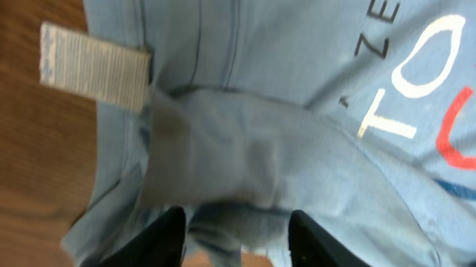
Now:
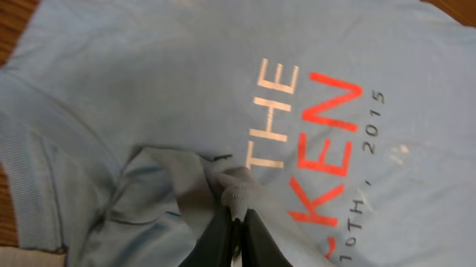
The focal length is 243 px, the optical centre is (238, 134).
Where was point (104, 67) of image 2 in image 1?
out of view
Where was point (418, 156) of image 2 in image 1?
out of view
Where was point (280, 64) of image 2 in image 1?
out of view
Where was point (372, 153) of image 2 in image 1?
out of view
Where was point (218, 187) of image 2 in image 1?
moved
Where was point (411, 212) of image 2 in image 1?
out of view
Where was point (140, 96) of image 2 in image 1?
out of view
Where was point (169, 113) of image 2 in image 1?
out of view
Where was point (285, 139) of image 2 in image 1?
out of view
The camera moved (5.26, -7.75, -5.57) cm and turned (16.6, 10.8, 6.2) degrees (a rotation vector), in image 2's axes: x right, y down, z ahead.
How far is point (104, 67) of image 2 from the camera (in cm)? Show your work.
Same point in image 1: out of view, so can't triangulate
Depth by eye ≈ 16.2 cm
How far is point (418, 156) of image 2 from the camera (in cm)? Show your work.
Same point in image 1: out of view, so can't triangulate
Depth by eye ≈ 24.1 cm
